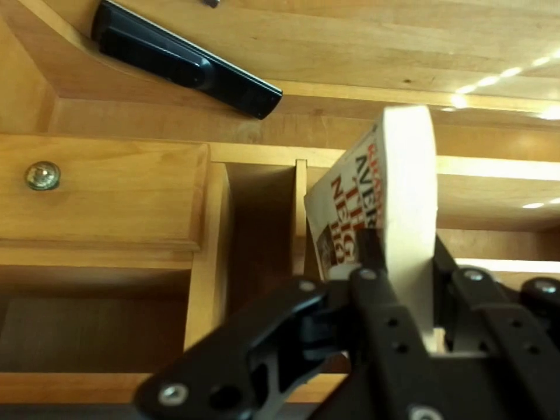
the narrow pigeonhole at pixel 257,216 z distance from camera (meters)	0.45
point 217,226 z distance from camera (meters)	0.33
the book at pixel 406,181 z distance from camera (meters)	0.14
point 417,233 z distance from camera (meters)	0.14
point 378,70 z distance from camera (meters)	0.47
